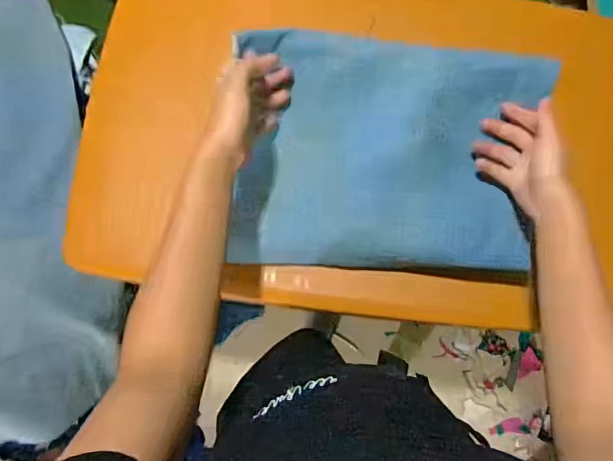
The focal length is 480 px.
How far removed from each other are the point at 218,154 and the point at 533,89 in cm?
35.4

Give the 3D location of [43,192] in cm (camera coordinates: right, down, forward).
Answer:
(-38.8, -5.6, 75.9)

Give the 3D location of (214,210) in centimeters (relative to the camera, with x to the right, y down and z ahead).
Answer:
(-8.3, -1.8, 45.5)

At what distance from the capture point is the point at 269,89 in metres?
0.55

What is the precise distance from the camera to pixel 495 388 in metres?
1.26

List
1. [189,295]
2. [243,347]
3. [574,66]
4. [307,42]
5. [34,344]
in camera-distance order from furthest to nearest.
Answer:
1. [243,347]
2. [34,344]
3. [574,66]
4. [307,42]
5. [189,295]

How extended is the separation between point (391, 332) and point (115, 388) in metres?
1.04

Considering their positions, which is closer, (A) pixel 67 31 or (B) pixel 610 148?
(B) pixel 610 148

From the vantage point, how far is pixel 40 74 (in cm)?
79.1

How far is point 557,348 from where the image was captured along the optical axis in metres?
0.40

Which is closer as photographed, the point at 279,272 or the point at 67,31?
the point at 279,272

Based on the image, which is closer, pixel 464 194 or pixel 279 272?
pixel 464 194

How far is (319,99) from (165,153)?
26.2cm

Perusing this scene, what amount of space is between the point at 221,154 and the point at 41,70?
500 mm

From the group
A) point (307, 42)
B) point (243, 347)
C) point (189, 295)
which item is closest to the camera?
point (189, 295)

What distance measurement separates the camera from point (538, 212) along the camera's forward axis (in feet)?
1.49

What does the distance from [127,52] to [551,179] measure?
57.3 cm

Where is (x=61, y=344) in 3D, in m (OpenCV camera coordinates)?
(-0.416, 0.197, 0.865)

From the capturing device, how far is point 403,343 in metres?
1.31

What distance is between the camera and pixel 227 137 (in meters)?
0.46

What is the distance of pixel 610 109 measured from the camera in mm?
658

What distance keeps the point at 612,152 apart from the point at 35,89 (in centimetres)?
86.7

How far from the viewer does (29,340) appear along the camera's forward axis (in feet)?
2.74
